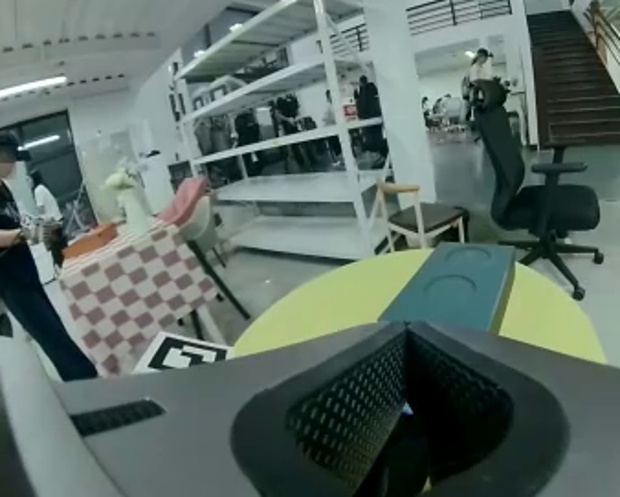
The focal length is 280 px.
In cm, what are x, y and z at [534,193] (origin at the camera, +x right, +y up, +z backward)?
(119.0, 25.5, -113.4)

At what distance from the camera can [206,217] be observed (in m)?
1.653

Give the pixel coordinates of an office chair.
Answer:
[540,193]

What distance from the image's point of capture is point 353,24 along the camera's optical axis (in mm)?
5161

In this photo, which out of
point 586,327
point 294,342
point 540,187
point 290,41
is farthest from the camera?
point 290,41

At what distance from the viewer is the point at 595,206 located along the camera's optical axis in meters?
0.833

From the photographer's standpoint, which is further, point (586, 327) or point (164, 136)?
point (164, 136)

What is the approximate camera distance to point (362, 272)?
65.3cm

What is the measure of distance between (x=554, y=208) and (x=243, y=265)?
233.3 cm

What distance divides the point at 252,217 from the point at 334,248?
1.522 m

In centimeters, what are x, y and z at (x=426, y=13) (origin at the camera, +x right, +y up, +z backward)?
(221.3, 519.5, -434.3)

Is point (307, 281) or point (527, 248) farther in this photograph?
point (307, 281)

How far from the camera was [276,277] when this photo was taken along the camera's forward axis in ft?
7.131

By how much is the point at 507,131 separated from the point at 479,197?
683 mm

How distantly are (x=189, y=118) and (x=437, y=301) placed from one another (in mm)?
2578

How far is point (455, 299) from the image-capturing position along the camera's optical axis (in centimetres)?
36.2

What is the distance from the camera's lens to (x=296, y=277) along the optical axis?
82.51 inches

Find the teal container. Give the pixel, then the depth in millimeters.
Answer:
(453, 287), 387 millimeters

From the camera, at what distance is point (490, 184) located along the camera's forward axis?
6.021 feet
